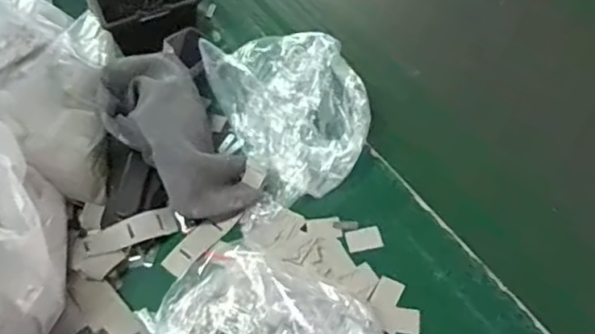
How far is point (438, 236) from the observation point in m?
0.58

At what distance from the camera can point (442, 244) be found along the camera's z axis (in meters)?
0.57

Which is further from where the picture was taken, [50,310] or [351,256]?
[351,256]

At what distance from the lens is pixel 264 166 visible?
0.61m

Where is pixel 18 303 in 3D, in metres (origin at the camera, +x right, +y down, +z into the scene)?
(-0.212, 0.103, 0.464)

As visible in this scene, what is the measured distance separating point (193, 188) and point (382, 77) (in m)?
0.40

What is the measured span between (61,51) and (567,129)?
3.529 ft

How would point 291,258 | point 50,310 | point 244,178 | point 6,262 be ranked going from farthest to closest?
point 244,178
point 291,258
point 50,310
point 6,262

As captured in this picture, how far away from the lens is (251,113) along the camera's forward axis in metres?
0.63

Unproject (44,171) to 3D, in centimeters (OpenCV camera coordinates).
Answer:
(-22.6, 0.4, 54.4)

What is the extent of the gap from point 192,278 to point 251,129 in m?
0.18

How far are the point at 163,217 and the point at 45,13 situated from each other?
11.66 inches

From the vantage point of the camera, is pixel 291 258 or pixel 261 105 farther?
pixel 261 105

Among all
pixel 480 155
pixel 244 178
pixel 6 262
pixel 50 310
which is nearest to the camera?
pixel 6 262

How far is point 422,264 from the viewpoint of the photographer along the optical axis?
1.833 feet

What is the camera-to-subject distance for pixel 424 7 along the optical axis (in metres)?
1.28

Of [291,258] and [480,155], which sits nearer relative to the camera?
[291,258]

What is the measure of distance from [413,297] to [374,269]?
42 millimetres

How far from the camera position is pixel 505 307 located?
21.06 inches

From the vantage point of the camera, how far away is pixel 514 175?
136.7 centimetres

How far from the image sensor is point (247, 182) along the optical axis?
0.61 m

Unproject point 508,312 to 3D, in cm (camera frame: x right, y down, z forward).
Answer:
(18.6, 12.8, 53.2)

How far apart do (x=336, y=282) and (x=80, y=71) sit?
0.33m
